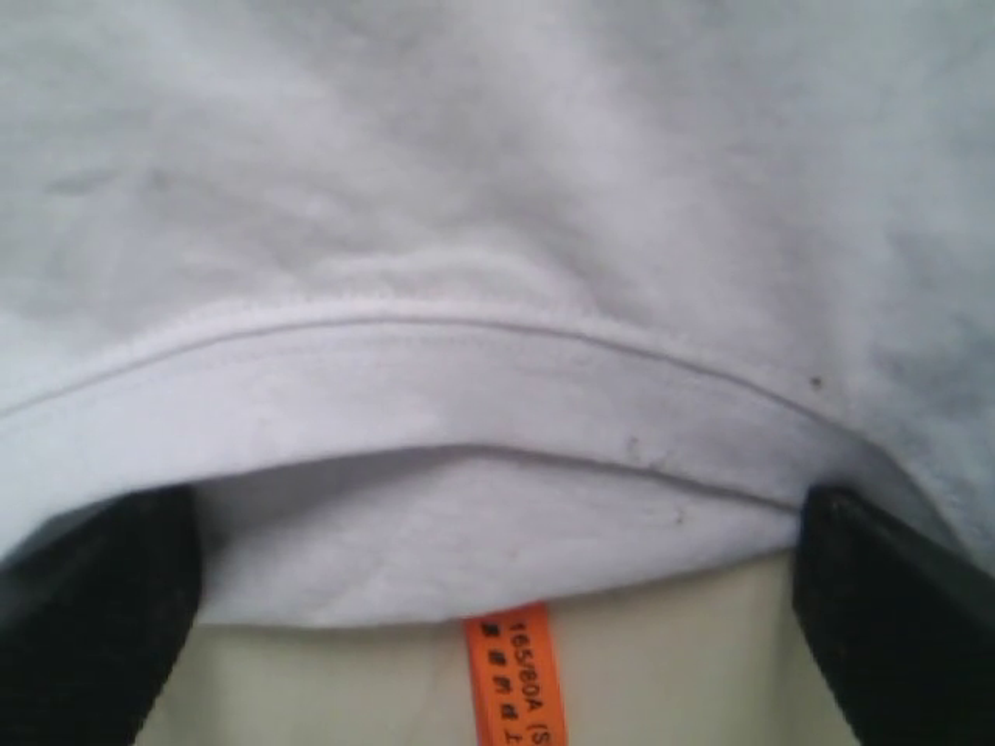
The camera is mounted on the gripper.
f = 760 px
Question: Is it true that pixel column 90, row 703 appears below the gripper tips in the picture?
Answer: Yes.

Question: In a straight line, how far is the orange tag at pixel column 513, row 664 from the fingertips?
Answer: It measures 18 millimeters.

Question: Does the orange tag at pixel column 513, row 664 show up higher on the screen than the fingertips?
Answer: No.

